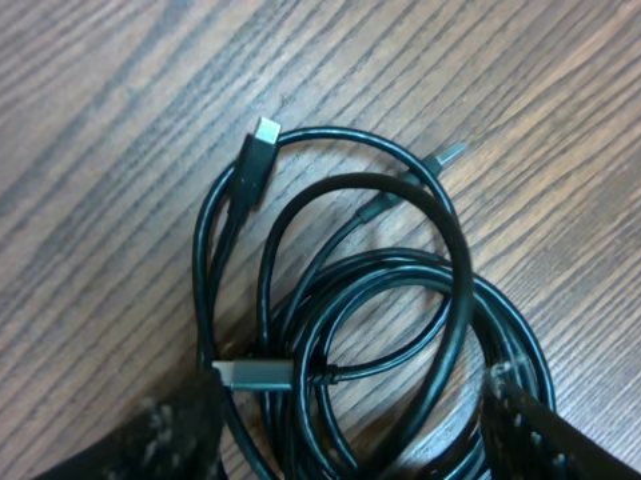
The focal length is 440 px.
How far does the camera sit from the surface at (367, 382)?
1. 11.5 cm
2. 7.5 cm
3. 17.5 cm
Answer:
3
distance camera the surface at (341, 55)
1. 9.9 cm
2. 17.4 cm
3. 5.6 cm
4. 30.9 cm
Answer:
2
Camera distance of the smaller plug at (446, 158)?
1. 33.9 cm
2. 65.3 cm
3. 17.6 cm
Answer:
3
Along the viewing direction, how far away is the surface at (596, 316)?
1. 18.3 cm
2. 34.4 cm
3. 9.8 cm
Answer:
1
What's the camera's distance to the surface at (322, 278)?
1. 16.8 cm
2. 54.7 cm
3. 30.3 cm
4. 9.3 cm
Answer:
1
If I'm looking through this camera, how far away is the surface at (246, 50)?
1. 17.2 cm
2. 25.8 cm
3. 38.8 cm
4. 58.4 cm
Answer:
1
distance the surface at (322, 278) and the smaller plug at (446, 158)
1. 1.8 cm
2. 7.1 cm
3. 0.9 cm
4. 3.6 cm
Answer:
2
